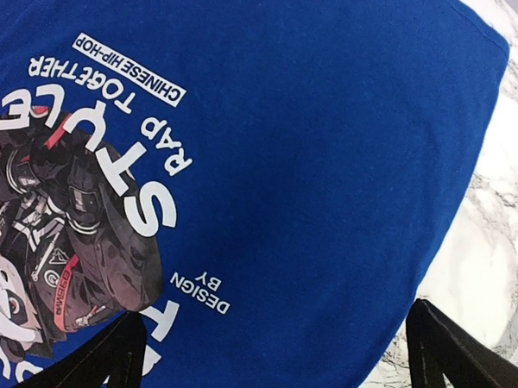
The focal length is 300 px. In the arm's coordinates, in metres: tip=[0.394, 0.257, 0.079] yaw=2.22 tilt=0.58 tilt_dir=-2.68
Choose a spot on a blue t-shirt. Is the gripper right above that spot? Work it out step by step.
Blue t-shirt: pixel (238, 156)
Where the gripper would land: (255, 288)
Offset right in the image ≈ -0.009 m
Offset up in the image ≈ 0.073 m
Image right, in the arm's axes = (cos(yaw), sin(yaw)) = (cos(2.22), sin(2.22)) = (-0.605, 0.797)
Image up, in the arm's axes = (-sin(yaw), cos(yaw)) = (-0.797, -0.605)
Move = offset right × image right + offset up × image up = -0.009 × (-0.605, 0.797) + 0.073 × (-0.797, -0.605) = (-0.053, -0.051) m
Target = tip + move = (0.394, 0.257) + (-0.053, -0.051) = (0.341, 0.206) m
Length of the move = √((-0.053)² + (-0.051)²) = 0.074 m
Lined up (within 0.02 m)? 0.074 ≥ 0.02, so no
